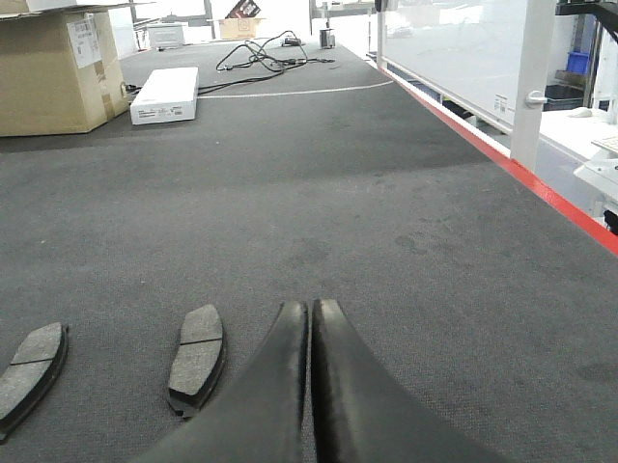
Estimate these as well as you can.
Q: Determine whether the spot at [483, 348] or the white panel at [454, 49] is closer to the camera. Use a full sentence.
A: Measured from the camera, the closer of the spot at [483, 348] and the white panel at [454, 49] is the spot at [483, 348].
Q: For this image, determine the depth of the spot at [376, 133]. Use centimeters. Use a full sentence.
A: The estimated depth of the spot at [376, 133] from the camera is 93.0 centimetres.
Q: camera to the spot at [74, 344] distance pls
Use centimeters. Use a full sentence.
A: Along the camera's viewing axis, the spot at [74, 344] is 39.9 centimetres out.
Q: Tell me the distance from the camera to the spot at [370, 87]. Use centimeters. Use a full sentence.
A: From the lens, the spot at [370, 87] is about 136.2 centimetres away.
